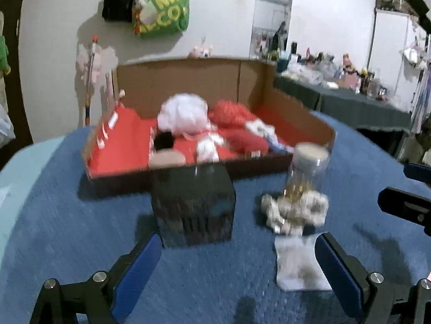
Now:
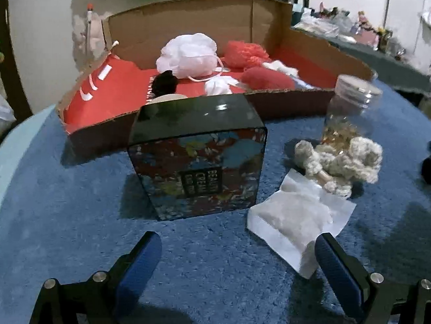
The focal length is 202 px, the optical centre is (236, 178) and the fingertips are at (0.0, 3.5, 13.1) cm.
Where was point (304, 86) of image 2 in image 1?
[277, 146]
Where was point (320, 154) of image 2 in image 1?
[280, 204]
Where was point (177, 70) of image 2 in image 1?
[175, 128]
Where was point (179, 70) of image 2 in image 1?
[176, 128]
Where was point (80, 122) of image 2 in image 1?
[98, 168]
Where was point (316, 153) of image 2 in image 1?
[276, 204]
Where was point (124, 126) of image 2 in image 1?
[137, 177]
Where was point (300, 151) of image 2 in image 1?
[264, 203]
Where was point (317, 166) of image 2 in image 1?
[276, 214]
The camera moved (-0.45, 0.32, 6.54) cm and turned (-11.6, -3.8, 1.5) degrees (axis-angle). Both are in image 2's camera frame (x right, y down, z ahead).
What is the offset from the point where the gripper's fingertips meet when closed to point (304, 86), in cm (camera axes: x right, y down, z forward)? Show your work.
Match in image 1: (277, 146)
Lens distortion: too large to triangulate
Estimated depth ≈ 24.3 cm
Right of the camera ≈ 9.2 cm
Down from the camera ≈ -12.4 cm
Offset = (right, down, depth) - fingertips = (9.2, -12.4, 24.3) - (0.0, 3.5, 13.1) = (9.2, -15.9, 11.2) cm
Between the fingers? no
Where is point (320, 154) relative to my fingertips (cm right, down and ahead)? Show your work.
Match in image 1: (280, 204)
Lens distortion: too large to triangulate
Estimated depth ≈ 14.7 cm
Right of the camera ≈ 6.5 cm
Down from the camera ≈ -1.8 cm
Offset = (right, down, depth) - fingertips = (6.5, -1.8, 14.7) - (0.0, 3.5, 13.1) = (6.5, -5.3, 1.6) cm
Between the fingers? no
